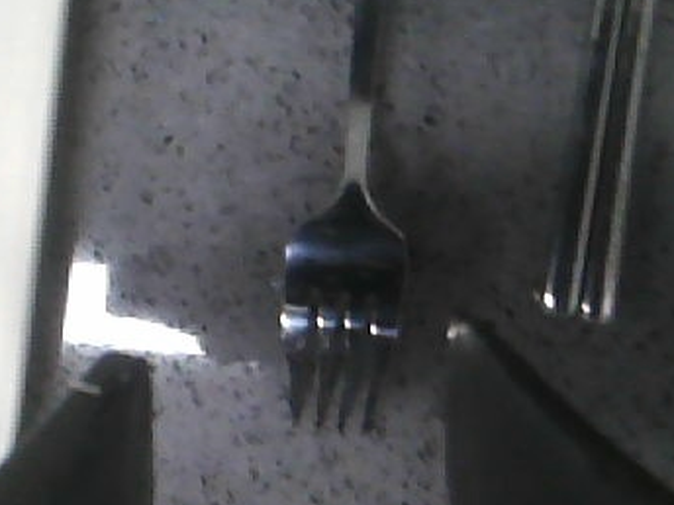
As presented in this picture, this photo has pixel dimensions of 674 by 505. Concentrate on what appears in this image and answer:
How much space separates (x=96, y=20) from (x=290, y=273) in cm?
6.7

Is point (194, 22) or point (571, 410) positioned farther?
point (194, 22)

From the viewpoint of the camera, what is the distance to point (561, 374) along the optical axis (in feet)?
0.68

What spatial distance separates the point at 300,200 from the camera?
20.2cm

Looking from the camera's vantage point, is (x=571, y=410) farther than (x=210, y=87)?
No

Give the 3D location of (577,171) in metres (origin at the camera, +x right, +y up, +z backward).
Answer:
(0.049, 0.017, -0.202)

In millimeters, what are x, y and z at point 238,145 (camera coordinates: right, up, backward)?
(-21, 22, -201)

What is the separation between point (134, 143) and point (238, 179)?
0.076ft

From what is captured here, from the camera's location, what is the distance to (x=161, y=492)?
0.21 m

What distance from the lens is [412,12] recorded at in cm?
19.8

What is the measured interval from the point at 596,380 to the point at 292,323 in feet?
0.21

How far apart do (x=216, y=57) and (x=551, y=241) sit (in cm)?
8.0

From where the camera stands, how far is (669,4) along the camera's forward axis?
0.20 m

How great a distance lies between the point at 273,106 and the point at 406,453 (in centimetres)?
7.8

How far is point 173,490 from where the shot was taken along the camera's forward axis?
0.21 meters

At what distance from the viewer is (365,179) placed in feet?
0.66

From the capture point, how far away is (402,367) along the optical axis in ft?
0.68

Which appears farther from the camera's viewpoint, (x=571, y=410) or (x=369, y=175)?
(x=369, y=175)

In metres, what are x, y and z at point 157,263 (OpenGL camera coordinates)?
(-0.038, -0.002, -0.203)

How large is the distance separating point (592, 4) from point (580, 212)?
0.04 metres

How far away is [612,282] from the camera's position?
8.07 inches
